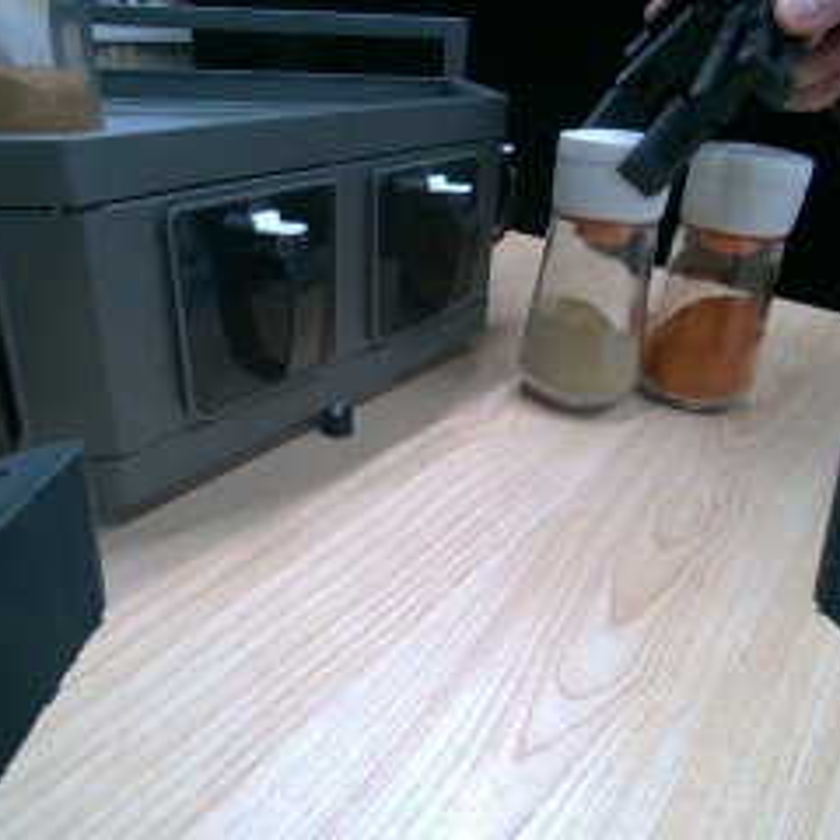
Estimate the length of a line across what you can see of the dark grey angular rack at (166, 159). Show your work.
Physical size: about 14.7 cm
Opposite edges: (62, 137), (113, 515)
Apparent size = sqrt((113 - 62)^2 + (515 - 137)^2) = 381 px
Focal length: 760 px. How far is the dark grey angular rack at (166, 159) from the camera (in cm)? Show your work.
Distance = focal length * physical size / apparent size = 760 * 14.7 / 381 = 29.3 cm
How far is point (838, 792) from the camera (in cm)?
22.6
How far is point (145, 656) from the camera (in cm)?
26.2
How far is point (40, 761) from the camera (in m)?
0.22
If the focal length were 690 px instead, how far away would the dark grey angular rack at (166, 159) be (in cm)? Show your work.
Distance = focal length * physical size / apparent size = 690 * 14.7 / 381 = 26.6 cm
